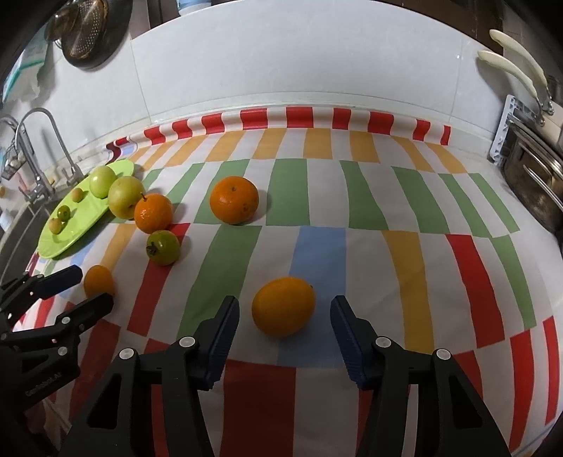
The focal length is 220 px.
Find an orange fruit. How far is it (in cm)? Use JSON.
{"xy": [233, 199], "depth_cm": 16.5}
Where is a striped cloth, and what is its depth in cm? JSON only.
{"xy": [397, 223], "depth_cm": 17.7}
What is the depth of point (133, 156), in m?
0.336
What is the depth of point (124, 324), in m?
0.127
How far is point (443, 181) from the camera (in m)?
0.219
